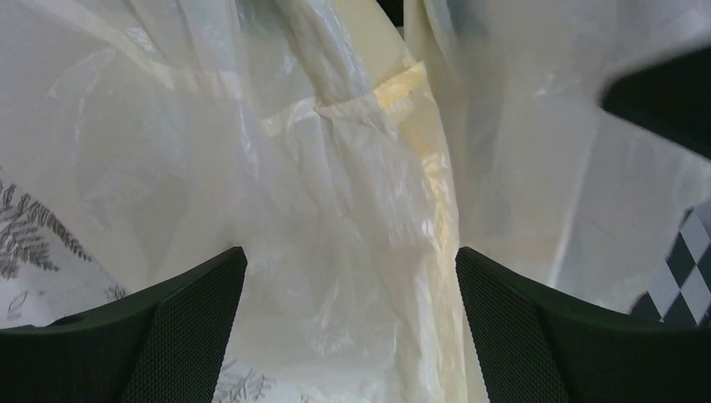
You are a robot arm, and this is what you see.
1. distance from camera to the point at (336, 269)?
approximately 18.1 cm
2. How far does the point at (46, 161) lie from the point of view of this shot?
approximately 14.8 cm
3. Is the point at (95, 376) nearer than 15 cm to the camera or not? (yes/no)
yes
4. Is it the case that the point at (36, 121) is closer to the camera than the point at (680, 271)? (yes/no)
yes
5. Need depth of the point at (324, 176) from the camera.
approximately 17.4 cm
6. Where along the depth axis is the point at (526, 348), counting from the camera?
approximately 9.1 cm
